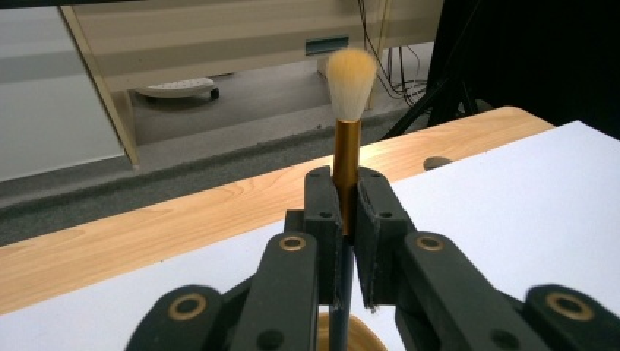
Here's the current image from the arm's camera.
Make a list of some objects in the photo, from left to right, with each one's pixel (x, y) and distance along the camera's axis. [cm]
white office chair base: [193, 87]; 165.5 cm
black tripod: [459, 27]; 122.6 cm

